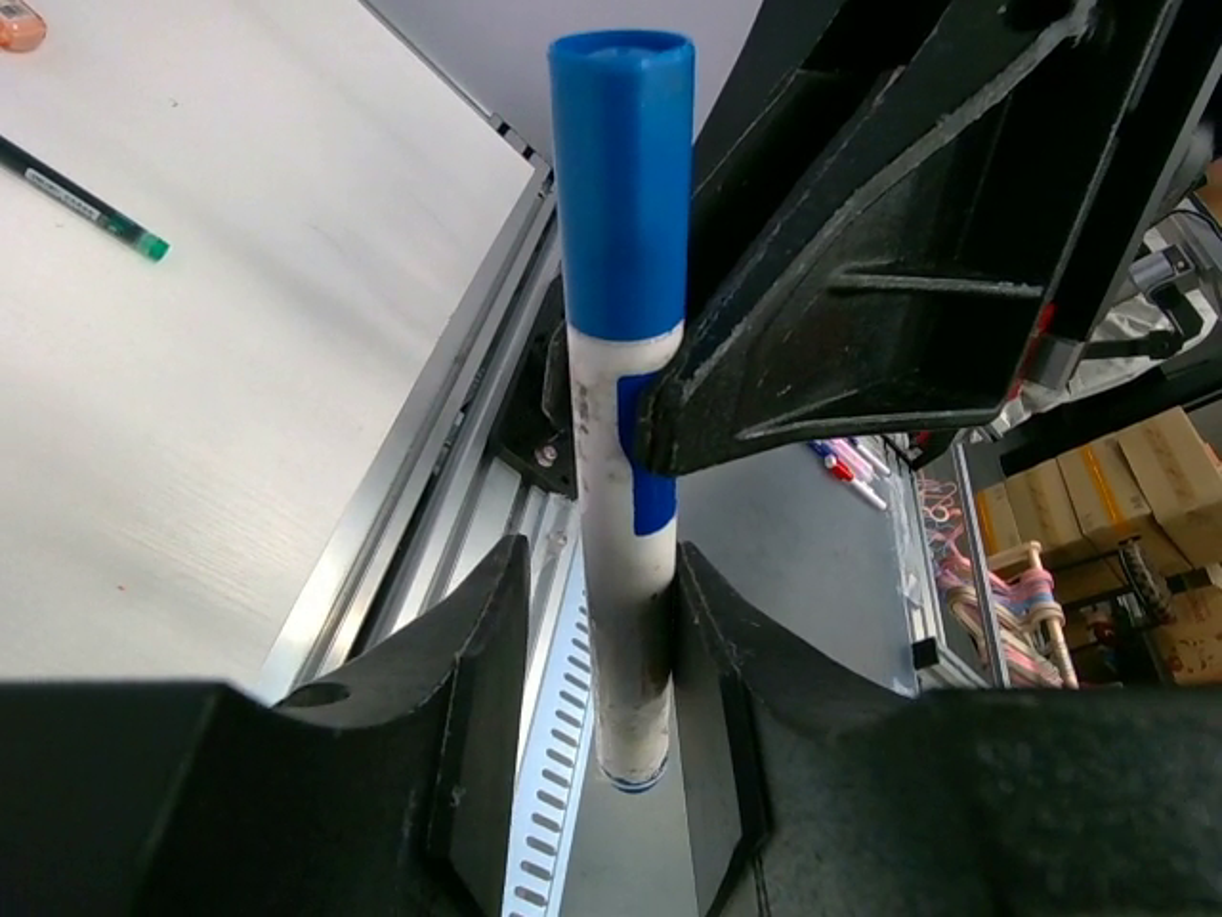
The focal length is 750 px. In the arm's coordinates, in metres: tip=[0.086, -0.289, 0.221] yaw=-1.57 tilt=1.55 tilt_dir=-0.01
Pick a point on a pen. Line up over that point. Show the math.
Pen: at (125, 234)
Where the gripper would land: (604, 562)
Gap right in the image ≈ -0.119 m
Gap up in the image ≈ 0.219 m
Image right, in the arm's axes = (cos(yaw), sin(yaw)) = (cos(-1.57), sin(-1.57)) = (0.001, -1.000)
Image up, in the arm's axes = (-sin(yaw), cos(yaw)) = (1.000, 0.001)
Move = gap right × image right + gap up × image up = -0.119 × (0.001, -1.000) + 0.219 × (1.000, 0.001) = (0.219, 0.119) m
Goal = tip + move = (0.086, -0.289) + (0.219, 0.119) = (0.305, -0.170) m
Length of the move = √(0.219² + 0.119²) = 0.249 m
Lined up already (within 0.02 m)? 0.249 ≥ 0.02, so no
